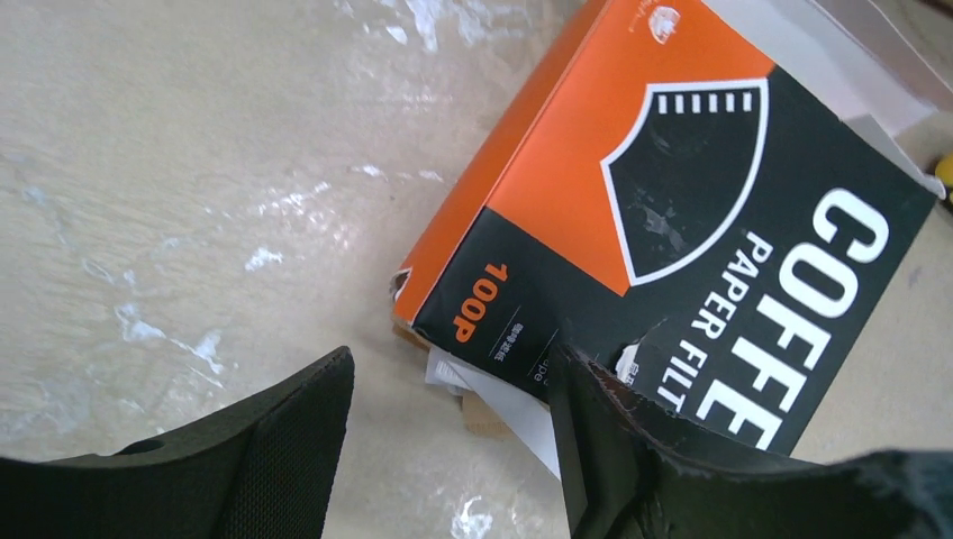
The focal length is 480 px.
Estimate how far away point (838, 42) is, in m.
0.21
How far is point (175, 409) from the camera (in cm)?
17.4
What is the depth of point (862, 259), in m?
0.16
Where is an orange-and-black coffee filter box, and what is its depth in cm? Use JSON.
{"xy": [673, 229], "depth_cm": 14.5}
